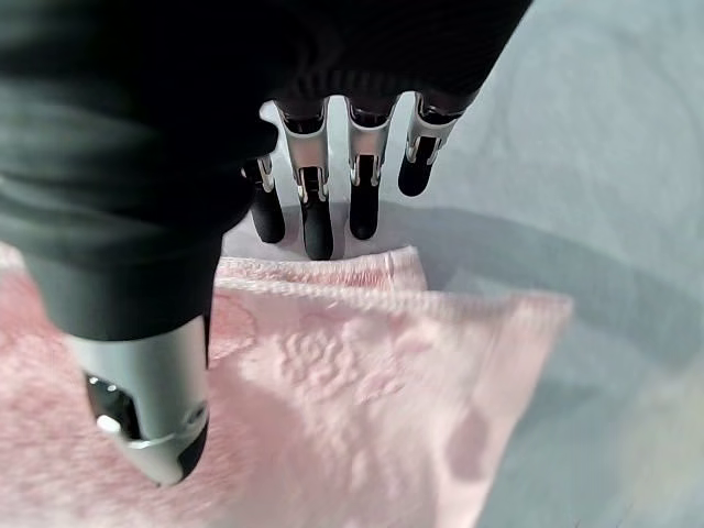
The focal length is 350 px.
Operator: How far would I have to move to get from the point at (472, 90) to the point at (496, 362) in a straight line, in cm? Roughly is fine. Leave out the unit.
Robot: 12
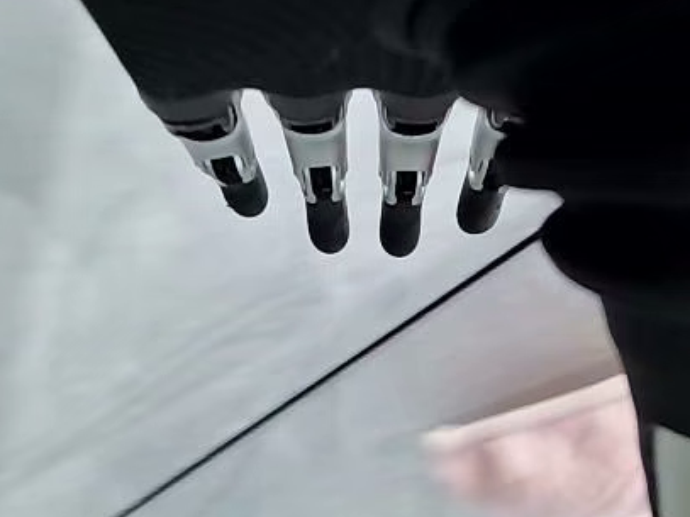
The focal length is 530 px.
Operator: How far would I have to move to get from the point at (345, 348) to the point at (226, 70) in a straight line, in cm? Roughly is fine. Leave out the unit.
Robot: 24
